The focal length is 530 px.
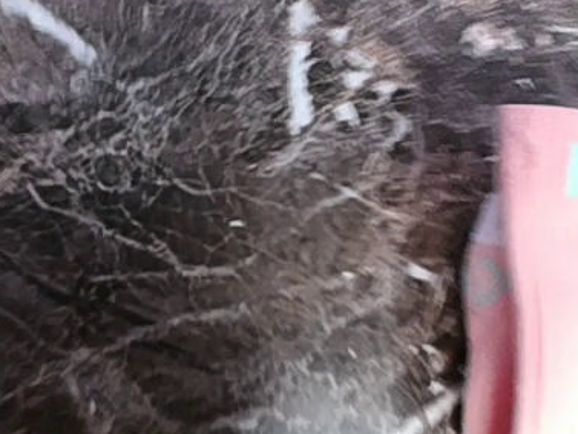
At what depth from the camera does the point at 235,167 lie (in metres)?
0.128

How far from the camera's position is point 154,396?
115mm

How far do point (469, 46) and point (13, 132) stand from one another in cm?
13.9

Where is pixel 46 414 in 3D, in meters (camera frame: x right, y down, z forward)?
(-0.055, 0.045, 0.106)

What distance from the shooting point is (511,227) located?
0.392ft

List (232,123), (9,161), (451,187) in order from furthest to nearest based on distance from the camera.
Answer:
(451,187)
(232,123)
(9,161)

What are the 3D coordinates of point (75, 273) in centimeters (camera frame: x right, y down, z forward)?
(-4.8, 1.3, 11.1)

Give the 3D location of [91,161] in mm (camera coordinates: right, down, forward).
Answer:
(-45, -13, 115)

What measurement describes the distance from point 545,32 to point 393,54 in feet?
0.252

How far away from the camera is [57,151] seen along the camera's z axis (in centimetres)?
11.2

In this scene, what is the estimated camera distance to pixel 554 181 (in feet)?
0.393

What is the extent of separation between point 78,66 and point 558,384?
0.471 ft

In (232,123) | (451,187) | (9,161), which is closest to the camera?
(9,161)

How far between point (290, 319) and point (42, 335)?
60 millimetres

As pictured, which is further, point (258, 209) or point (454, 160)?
point (454, 160)

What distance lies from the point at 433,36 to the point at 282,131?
0.063 meters

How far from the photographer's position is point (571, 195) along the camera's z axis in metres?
0.122

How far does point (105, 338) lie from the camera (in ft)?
0.369

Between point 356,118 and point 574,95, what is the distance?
10.1cm

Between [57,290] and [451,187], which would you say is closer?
[57,290]

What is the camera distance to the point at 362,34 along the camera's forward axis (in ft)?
0.477

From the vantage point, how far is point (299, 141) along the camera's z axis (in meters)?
0.135

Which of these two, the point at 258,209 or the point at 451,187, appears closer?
the point at 258,209
